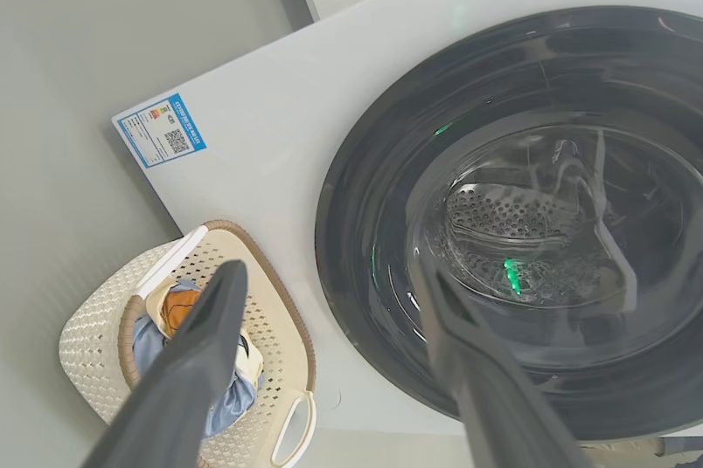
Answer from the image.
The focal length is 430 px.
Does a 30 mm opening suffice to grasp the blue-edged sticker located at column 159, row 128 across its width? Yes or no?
no
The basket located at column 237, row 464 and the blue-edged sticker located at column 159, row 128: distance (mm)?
404 mm
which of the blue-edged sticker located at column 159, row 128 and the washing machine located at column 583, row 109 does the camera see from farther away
the blue-edged sticker
